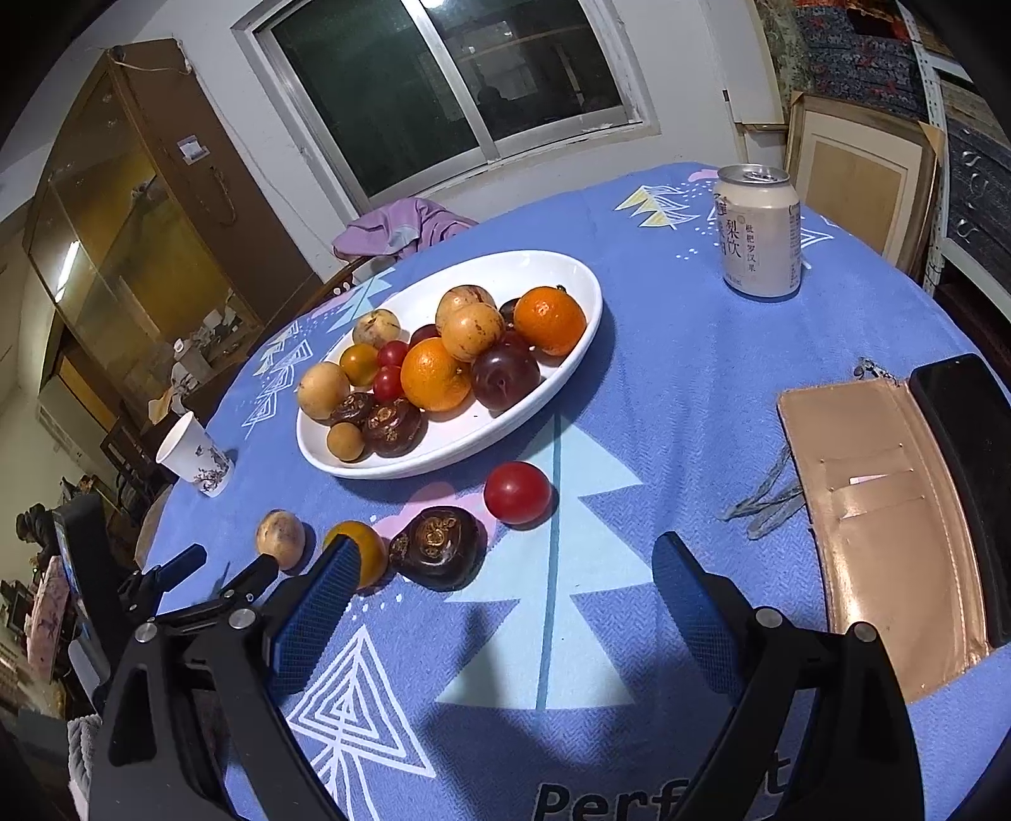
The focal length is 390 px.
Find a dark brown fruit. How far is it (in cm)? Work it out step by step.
Position in the image: (503, 374)
Opposite edges: (475, 396), (532, 355)
Span in pixels = sqrt((532 - 475)^2 + (396 - 355)^2) = 70 px
Actual span: about 4.0 cm
Distance from the camera = focal length * actual span / span in pixels = 390 * 4.0 / 70 = 22.3 cm
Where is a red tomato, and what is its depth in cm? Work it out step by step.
Position in the image: (517, 491)
Opposite edges: (483, 493), (551, 493)
Span in pixels = 551 - 483 = 68 px
Actual span: about 3.2 cm
Distance from the camera = focal length * actual span / span in pixels = 390 * 3.2 / 68 = 18.4 cm
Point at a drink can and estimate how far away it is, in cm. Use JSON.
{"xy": [756, 197], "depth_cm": 17.4}
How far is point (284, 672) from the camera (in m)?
0.06
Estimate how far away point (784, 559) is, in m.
0.13
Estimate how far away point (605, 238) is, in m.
0.37
